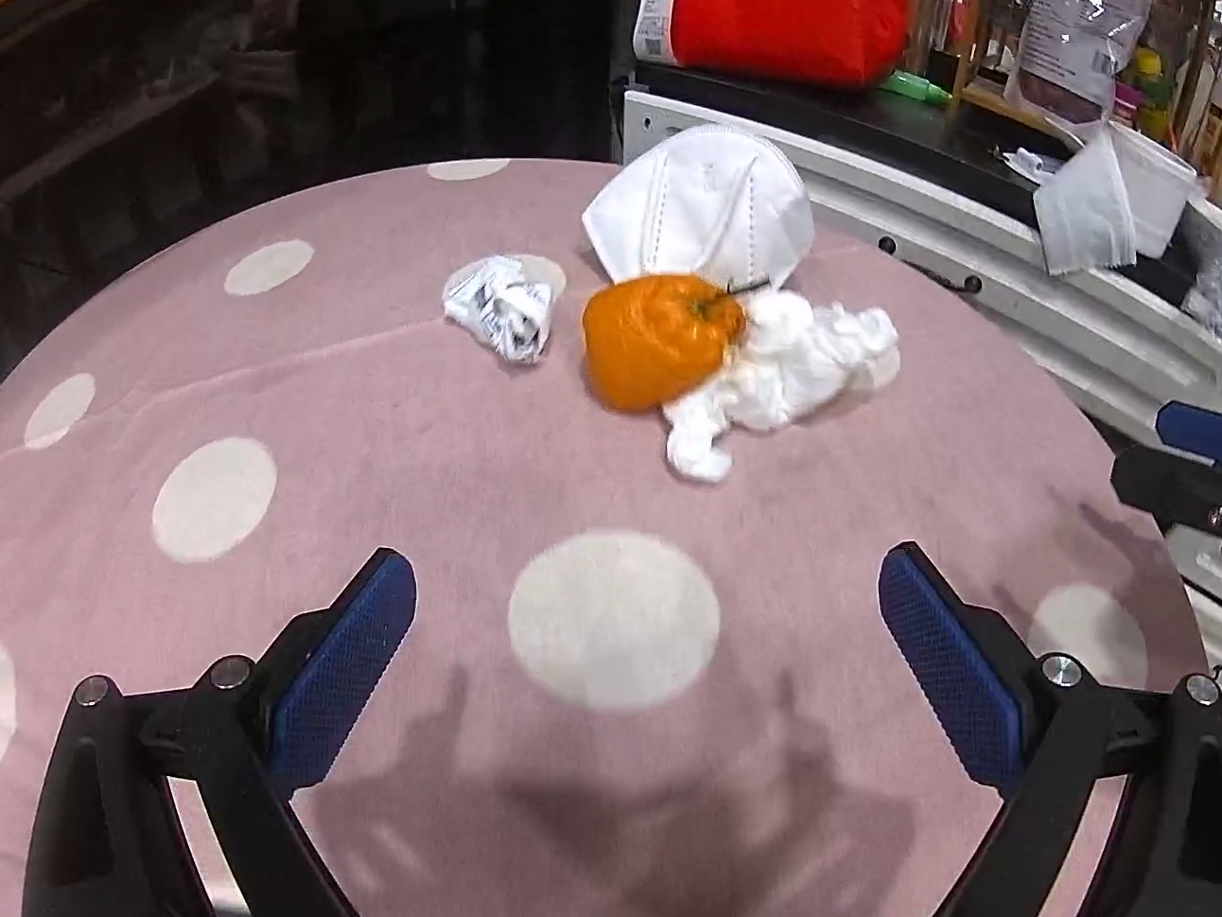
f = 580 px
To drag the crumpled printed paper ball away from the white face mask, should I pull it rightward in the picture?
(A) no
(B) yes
A
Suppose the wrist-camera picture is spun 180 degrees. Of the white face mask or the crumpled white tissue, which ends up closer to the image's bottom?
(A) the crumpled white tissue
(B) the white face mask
B
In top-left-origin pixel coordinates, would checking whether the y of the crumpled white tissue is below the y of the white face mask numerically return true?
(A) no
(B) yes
A
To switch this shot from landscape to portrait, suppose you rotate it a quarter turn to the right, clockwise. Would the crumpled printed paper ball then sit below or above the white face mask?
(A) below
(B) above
B
